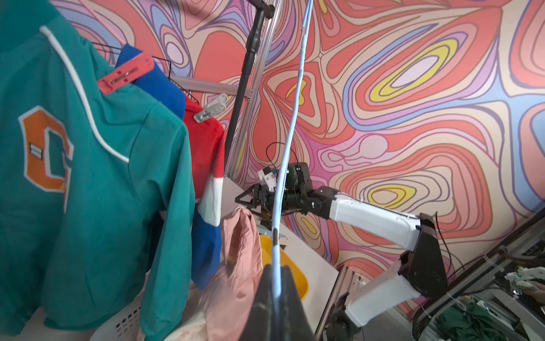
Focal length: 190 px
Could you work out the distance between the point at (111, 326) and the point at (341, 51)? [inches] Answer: 36.2 in
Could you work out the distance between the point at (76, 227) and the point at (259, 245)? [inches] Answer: 15.3 in
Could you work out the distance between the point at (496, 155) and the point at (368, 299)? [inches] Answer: 20.1 in
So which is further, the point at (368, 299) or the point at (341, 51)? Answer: the point at (341, 51)
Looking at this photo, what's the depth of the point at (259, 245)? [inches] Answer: 20.9 in
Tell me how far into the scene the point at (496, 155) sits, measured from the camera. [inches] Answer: 20.6 in
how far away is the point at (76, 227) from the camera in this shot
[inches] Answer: 8.8 in
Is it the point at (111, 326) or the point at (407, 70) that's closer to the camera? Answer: the point at (111, 326)
